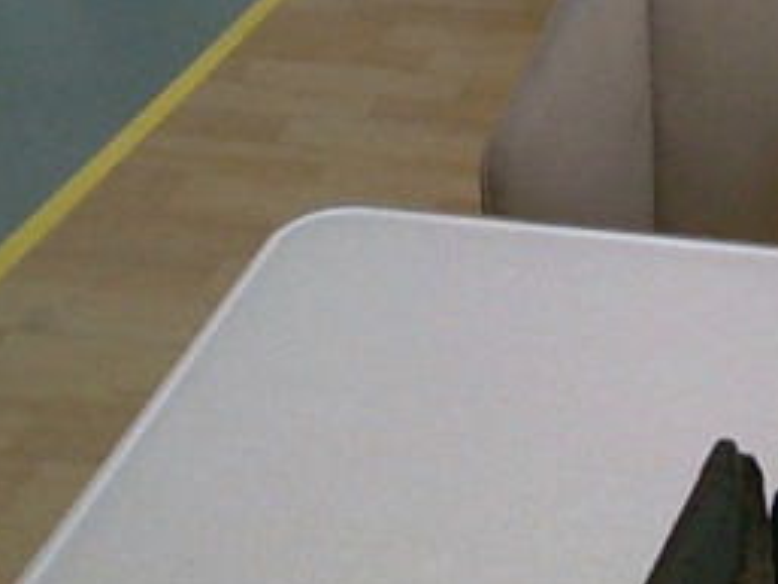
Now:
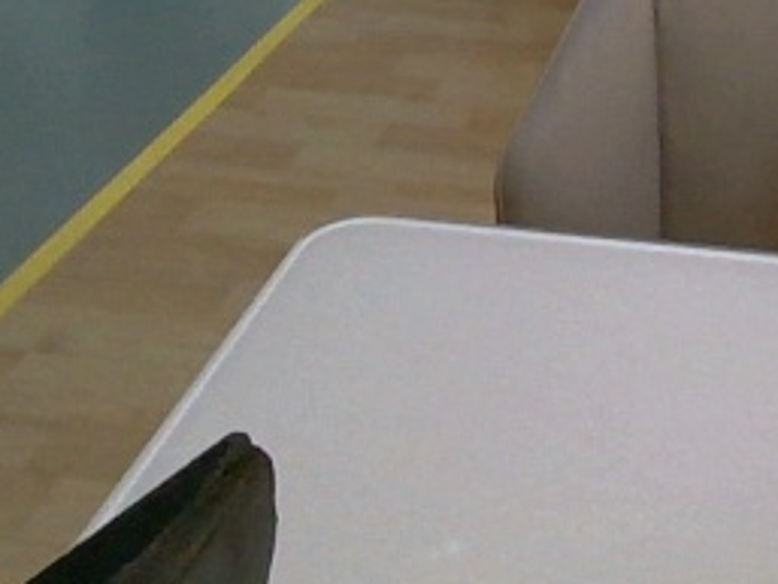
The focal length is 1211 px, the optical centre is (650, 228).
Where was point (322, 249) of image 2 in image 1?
[297, 243]
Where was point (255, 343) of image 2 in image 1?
[228, 341]
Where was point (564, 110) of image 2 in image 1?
[553, 92]
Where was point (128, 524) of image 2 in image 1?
on the gripper
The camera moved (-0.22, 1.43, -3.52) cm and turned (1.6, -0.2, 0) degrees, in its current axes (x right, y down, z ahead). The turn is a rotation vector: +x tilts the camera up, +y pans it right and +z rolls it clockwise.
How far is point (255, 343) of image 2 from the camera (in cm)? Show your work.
In image 1: (228, 341)
Lens distortion: small
With the camera's turn undone = (228, 341) rotated by (-1.6, 0.2, 0) degrees = (231, 375)
Parallax in y = 375 - 343 = 32 px
Pixels from centre = 375 - 228 = 147 px
Depth = (focal length * move down - pixels from centre * move ahead) / parallax = (1211 * 1.43 - 147 * (-3.52)) / 32 = (1731.73 - (-517.44)) / 32 = 2249.17 / 32 = 70.3 cm
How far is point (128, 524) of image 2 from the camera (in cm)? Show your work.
In image 1: it moves with the camera, so can't triangulate
Estimated depth ≈ 8.4 cm
